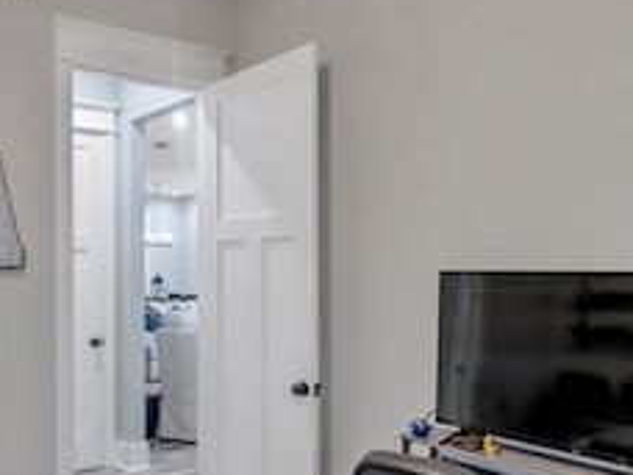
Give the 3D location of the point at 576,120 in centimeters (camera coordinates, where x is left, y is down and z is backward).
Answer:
(-76, -35, -241)

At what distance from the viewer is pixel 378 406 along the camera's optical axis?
9.46ft

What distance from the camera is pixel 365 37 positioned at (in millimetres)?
3053

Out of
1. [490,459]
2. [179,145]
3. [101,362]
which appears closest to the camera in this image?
[490,459]

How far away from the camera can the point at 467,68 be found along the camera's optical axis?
269 cm

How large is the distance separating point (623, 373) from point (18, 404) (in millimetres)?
2253

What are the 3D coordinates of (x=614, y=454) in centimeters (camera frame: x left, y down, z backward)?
(-77, 60, -204)

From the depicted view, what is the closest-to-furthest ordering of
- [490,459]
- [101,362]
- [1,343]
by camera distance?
[490,459] → [1,343] → [101,362]

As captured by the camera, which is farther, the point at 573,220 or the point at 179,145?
the point at 179,145

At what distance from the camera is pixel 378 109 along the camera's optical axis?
2.99m

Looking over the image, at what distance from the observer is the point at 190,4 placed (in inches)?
139

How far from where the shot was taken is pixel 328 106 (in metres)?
3.19

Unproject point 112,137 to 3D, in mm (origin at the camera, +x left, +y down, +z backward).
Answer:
(1437, -681, -4546)

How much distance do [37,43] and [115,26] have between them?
1.35 feet

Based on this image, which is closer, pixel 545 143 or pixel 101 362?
pixel 545 143

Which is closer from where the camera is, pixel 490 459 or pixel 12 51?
pixel 490 459

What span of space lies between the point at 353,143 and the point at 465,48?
593mm

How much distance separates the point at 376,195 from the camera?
298cm

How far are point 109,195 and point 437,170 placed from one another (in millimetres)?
2580

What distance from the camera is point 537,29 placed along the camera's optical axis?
251 cm

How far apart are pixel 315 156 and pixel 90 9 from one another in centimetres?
127

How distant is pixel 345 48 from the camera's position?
3130mm

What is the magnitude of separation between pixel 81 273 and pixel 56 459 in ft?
6.02
